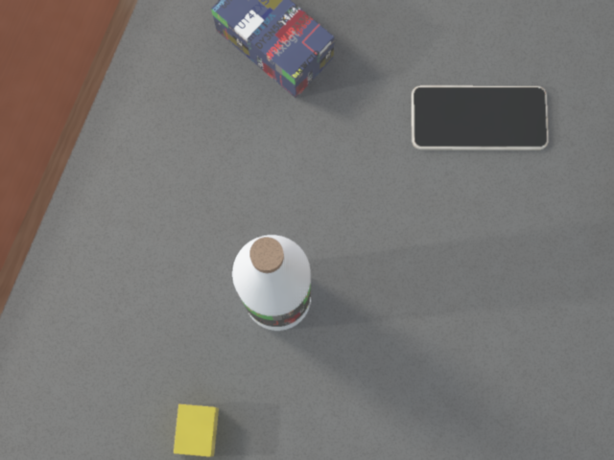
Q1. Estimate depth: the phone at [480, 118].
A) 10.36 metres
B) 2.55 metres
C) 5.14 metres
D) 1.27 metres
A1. D

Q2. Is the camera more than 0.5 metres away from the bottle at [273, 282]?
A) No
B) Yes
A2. B

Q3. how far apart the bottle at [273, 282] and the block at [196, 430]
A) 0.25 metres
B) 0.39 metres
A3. A

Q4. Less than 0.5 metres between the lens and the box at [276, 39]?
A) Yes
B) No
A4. B

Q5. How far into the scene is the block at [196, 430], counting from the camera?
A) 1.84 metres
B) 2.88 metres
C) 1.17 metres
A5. C

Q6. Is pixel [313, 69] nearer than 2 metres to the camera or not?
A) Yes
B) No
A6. A

